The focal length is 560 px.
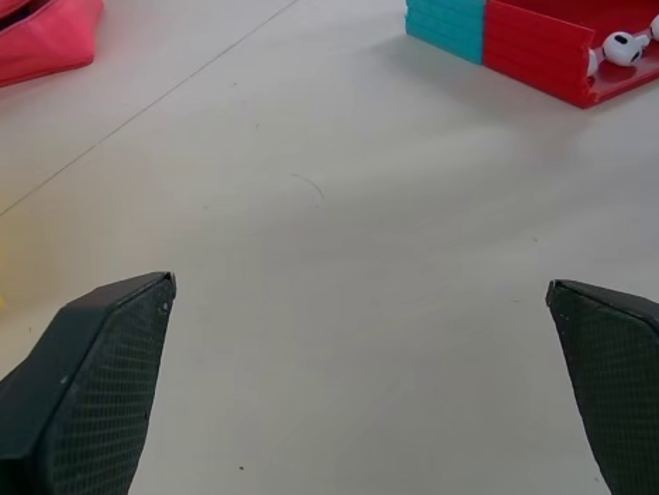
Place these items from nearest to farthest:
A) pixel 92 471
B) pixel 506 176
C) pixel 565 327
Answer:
1. pixel 92 471
2. pixel 565 327
3. pixel 506 176

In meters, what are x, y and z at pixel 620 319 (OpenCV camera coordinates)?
(0.042, 0.010, 0.080)

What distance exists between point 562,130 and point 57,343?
0.791ft

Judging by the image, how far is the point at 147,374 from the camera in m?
0.086

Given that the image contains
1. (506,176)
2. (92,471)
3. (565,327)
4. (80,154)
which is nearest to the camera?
(92,471)

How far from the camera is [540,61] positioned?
0.896 feet

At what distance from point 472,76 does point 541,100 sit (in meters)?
0.045

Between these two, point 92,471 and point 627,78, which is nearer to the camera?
point 92,471

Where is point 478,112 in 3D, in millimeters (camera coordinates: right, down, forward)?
(73, -67, 276)

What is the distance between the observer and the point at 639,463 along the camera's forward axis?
0.236 feet

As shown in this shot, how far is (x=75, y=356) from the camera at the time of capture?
0.214 ft

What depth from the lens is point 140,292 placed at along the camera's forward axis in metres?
0.089

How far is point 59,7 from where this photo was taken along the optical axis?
0.393 metres

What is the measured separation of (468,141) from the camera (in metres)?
0.259

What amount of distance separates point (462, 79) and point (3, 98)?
1.116 ft

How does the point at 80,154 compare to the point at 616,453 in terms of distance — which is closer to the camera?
the point at 616,453

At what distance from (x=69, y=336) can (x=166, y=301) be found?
0.031 meters

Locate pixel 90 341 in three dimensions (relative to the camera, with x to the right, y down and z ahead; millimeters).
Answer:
(-29, 12, 68)

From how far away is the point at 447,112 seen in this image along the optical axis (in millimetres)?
281

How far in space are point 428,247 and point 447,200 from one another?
0.029 metres

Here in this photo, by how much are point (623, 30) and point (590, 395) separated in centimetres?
29.9

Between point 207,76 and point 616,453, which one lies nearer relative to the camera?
point 616,453

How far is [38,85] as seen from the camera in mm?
425
